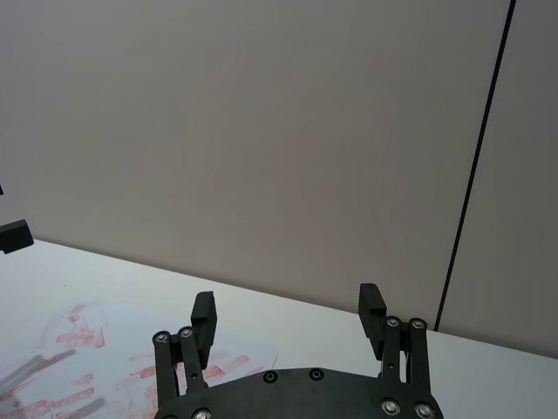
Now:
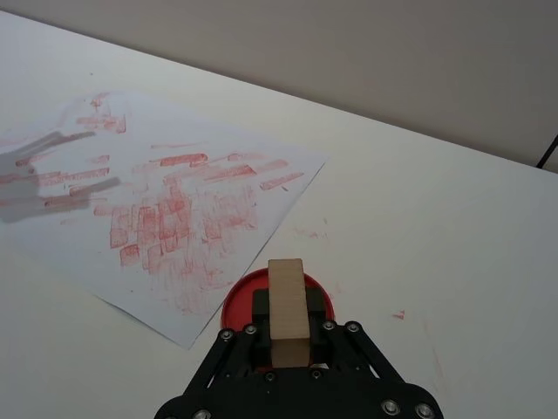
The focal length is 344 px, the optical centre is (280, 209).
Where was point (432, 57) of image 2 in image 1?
[343, 257]
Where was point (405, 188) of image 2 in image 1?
[344, 367]
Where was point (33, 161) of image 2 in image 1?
[17, 392]
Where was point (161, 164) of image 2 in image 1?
[142, 376]
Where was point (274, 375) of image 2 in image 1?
on the gripper
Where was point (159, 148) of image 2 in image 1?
[137, 359]
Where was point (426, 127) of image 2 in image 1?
[351, 305]
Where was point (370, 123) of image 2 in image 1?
[308, 308]
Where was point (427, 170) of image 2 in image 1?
[357, 347]
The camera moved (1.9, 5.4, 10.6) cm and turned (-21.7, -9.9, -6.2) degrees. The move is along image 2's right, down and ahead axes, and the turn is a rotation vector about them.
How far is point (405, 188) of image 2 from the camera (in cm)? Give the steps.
Same point in image 1: (344, 367)
Lens distortion: small
Without the rotation = (344, 367) rotated by (21.7, 9.9, 6.2) degrees = (389, 239)
Shift in y = 239 - 188 = 51 px
Pixels from centre = 239 - 209 = 30 px
Depth = (focal length × move down - pixels from centre × move ahead) / shift = (344 × 5.4 - 30 × 10.6) / 51 = (1857.6 - 318) / 51 = 1539.6 / 51 = 30.2 cm
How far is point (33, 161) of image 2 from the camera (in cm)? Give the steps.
Same point in image 1: (17, 392)
Lens distortion: small
Without the rotation = (17, 392) rotated by (21.7, 9.9, 6.2) degrees = (112, 217)
Shift in x = 112 - 33 = 79 px
Pixels from centre = 112 - 280 = -168 px
Depth = (focal length × move right - pixels from centre × move ahead) / shift = (344 × 1.9 - (-168) × 10.6) / 79 = (653.6 - (-1780.8)) / 79 = 2434.4 / 79 = 30.8 cm
